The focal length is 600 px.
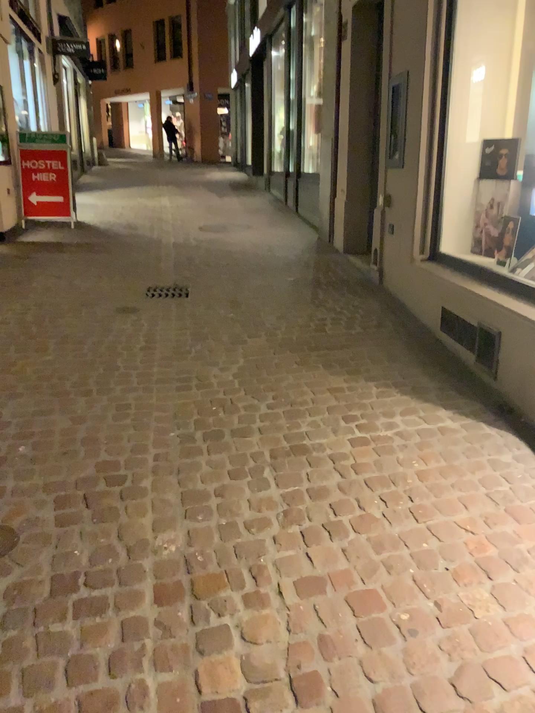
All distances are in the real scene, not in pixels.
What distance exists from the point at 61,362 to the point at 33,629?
1993 mm

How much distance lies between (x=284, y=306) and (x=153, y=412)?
1.82m

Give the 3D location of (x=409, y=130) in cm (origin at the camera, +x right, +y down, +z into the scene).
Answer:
(101, -154, 420)

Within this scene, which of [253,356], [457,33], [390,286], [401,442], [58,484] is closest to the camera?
[58,484]

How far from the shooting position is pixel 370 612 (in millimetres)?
1682

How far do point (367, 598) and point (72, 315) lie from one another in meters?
3.18

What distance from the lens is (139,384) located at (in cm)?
315

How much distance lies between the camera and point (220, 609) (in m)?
1.71

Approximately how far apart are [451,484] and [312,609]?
2.68ft

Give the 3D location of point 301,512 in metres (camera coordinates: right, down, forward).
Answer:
(0.12, 0.58, 2.12)

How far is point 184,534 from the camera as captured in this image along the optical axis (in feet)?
6.62

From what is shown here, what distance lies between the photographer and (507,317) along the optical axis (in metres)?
2.85

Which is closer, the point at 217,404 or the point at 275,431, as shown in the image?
the point at 275,431

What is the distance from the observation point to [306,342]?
372 centimetres

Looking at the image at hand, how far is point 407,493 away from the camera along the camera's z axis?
2.20 meters

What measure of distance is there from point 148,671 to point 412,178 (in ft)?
12.1

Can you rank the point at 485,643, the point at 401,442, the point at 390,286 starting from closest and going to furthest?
the point at 485,643
the point at 401,442
the point at 390,286

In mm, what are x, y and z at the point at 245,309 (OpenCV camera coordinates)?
(-156, -292, 4398)

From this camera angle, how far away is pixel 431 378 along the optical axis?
3150mm

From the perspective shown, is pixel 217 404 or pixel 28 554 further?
pixel 217 404

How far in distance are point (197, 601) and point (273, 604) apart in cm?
22

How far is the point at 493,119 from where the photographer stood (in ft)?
13.0

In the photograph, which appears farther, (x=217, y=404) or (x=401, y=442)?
(x=217, y=404)
